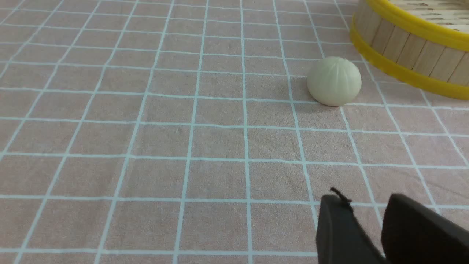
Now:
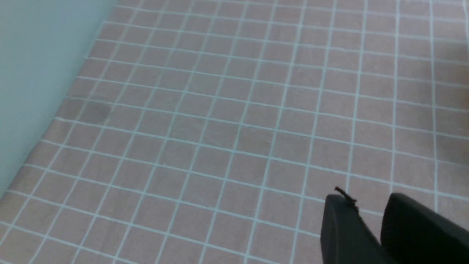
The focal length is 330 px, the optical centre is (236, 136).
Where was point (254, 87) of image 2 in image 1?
[124, 36]
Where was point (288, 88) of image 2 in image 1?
[165, 36]
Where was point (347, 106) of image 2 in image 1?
[234, 47]
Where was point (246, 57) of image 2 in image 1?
[113, 14]
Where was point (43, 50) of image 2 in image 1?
out of view
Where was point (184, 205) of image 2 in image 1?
[15, 155]
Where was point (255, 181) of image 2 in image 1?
[127, 118]
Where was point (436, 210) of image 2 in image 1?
[345, 119]
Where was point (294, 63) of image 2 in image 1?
[171, 18]
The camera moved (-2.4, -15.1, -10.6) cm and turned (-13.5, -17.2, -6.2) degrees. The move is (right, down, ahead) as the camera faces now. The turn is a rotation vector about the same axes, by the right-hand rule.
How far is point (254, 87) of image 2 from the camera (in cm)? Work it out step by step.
In image 1: (124, 36)
Lens distortion: small
With the camera's turn undone = (124, 36) rotated by (13.5, 17.2, 6.2) degrees = (237, -57)
Disparity in y = -57 - 87 = -144 px
Pixels from centre = -57 - 136 = -193 px
Depth = (focal length * move down - pixels from centre * move ahead) / disparity = (330 * (-15.1) - (-193) * (-10.6)) / (-144) = (-4983 - 2045.8) / (-144) = -7028.8 / (-144) = 48.8 cm
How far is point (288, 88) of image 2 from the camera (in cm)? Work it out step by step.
In image 1: (165, 36)
Lens distortion: small
With the camera's turn undone = (165, 36) rotated by (13.5, 17.2, 6.2) degrees = (280, -58)
Disparity in y = -58 - 88 = -146 px
Pixels from centre = -58 - 136 = -194 px
Depth = (focal length * move down - pixels from centre * move ahead) / disparity = (330 * (-15.1) - (-194) * (-10.6)) / (-146) = (-4983 - 2056.4) / (-146) = -7039.4 / (-146) = 48.2 cm
